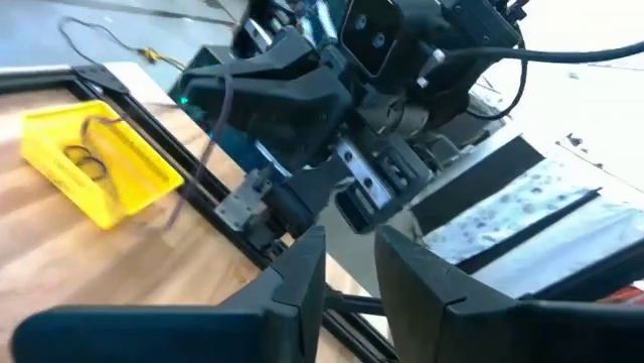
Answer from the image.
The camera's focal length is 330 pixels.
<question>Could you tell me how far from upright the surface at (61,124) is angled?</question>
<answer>11 degrees</answer>
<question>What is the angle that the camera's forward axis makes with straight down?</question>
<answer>66 degrees</answer>
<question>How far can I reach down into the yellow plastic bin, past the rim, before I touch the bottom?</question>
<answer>54 millimeters</answer>
